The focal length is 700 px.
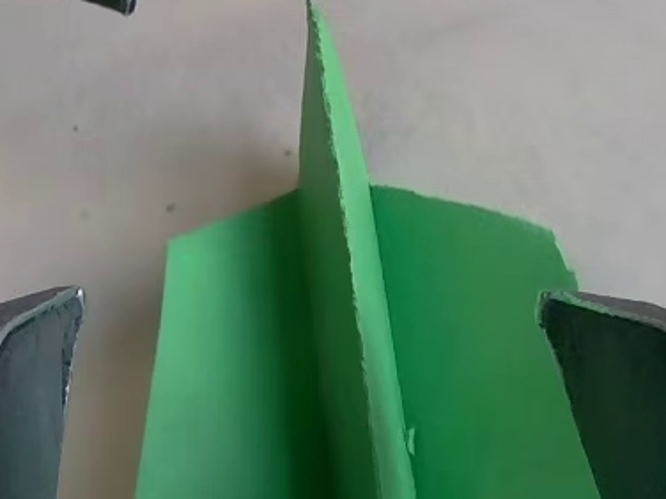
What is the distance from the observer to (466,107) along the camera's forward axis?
189 mm

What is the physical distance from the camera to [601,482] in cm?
9.2

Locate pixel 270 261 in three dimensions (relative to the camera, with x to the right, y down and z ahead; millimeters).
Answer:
(-15, 3, 165)

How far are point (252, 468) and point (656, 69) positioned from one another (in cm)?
14.1

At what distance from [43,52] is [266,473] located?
0.179 meters

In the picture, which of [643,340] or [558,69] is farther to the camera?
[558,69]

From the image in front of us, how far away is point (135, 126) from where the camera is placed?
212mm

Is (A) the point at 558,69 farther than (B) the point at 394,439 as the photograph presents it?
Yes

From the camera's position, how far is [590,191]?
0.550ft

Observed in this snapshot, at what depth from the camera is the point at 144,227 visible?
7.47 inches

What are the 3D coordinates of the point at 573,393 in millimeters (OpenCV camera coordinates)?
(33, 20, 100)

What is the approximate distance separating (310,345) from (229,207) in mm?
52

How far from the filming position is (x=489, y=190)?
0.567ft

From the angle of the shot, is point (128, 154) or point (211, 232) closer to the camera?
point (211, 232)

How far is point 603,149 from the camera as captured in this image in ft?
0.569

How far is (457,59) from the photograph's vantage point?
7.82 inches

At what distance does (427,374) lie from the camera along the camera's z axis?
0.145 meters

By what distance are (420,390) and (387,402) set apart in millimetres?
32

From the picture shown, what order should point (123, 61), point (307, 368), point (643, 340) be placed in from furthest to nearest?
1. point (123, 61)
2. point (307, 368)
3. point (643, 340)

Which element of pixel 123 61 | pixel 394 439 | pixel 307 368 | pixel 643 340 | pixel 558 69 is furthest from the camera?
pixel 123 61

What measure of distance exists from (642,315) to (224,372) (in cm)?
9.4

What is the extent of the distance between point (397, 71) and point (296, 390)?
0.099 meters

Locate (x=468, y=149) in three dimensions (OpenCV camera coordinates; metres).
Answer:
(0.034, -0.026, 0.181)
